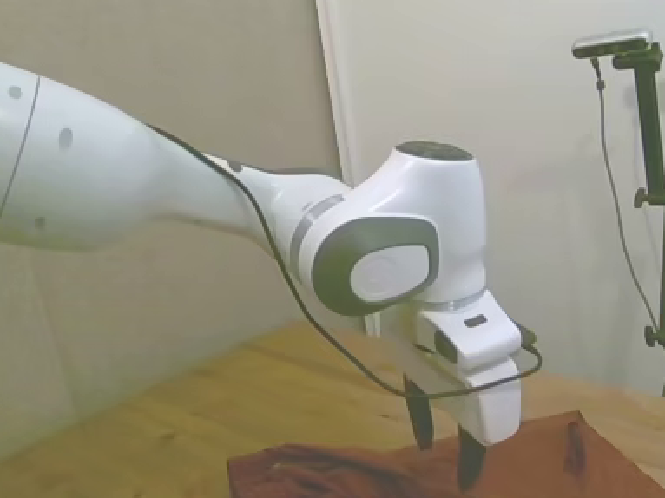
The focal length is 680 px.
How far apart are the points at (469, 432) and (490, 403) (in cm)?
7.1
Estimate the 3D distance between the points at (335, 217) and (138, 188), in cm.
15.0
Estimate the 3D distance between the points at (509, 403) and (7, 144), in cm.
42.0
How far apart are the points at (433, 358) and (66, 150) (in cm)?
37.7
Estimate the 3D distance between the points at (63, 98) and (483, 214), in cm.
33.3
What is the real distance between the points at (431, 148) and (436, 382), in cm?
22.9
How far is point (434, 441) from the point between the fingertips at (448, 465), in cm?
3.5
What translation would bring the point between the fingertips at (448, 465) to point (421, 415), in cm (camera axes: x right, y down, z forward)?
-2.9, -5.1, 0.6
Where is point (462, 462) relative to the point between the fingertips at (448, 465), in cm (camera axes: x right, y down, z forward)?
0.9, -2.2, -5.6
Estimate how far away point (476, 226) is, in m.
0.579
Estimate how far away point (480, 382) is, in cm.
57.1
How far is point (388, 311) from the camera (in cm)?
71.1
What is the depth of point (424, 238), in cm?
53.8
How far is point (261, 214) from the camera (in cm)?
60.3
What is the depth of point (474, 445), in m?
0.645
